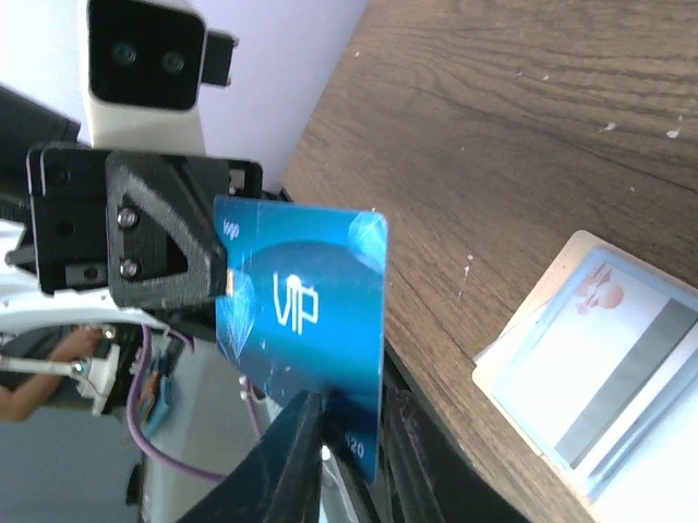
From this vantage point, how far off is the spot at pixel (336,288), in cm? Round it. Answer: 9 centimeters
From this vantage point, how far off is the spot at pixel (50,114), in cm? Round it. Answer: 23 centimeters
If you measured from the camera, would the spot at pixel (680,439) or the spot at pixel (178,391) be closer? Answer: The spot at pixel (680,439)
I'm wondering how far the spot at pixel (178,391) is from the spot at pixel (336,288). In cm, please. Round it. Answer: 76 centimeters
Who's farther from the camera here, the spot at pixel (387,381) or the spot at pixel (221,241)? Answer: The spot at pixel (387,381)
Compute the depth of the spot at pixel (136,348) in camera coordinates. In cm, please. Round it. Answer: 128 centimeters
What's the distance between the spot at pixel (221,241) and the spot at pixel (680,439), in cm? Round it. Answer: 18 centimeters
